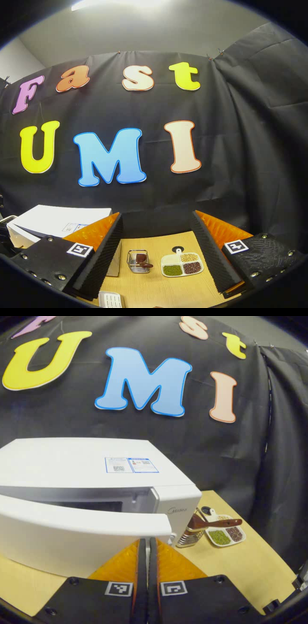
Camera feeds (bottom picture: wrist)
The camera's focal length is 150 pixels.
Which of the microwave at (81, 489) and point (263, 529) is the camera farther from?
Point (263, 529).
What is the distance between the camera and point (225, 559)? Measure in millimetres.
354 millimetres.
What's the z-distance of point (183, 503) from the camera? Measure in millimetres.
222 millimetres.
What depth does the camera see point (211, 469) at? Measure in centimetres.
72.0 centimetres.
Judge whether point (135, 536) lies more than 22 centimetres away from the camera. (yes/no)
No.
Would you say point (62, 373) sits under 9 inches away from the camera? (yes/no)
No.
